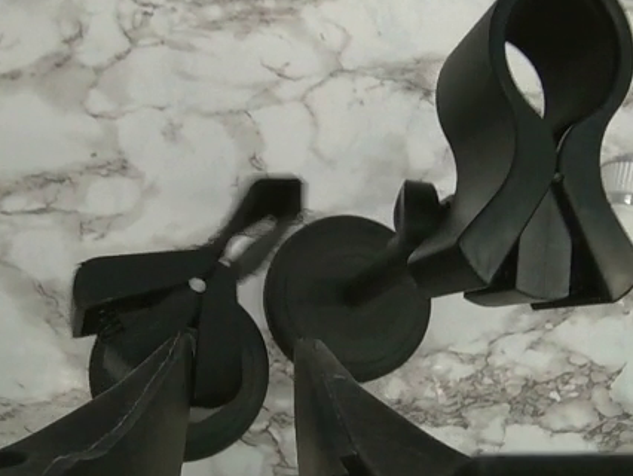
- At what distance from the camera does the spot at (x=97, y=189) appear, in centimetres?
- Approximately 37 centimetres.
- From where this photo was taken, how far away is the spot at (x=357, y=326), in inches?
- 14 inches.
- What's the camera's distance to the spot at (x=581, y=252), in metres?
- Around 0.16 metres.
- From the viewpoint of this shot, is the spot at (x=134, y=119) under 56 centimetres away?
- yes
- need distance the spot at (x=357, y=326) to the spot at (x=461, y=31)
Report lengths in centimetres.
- 24 centimetres or so.
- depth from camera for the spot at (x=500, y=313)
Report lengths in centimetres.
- It's roughly 41 centimetres from the lens.
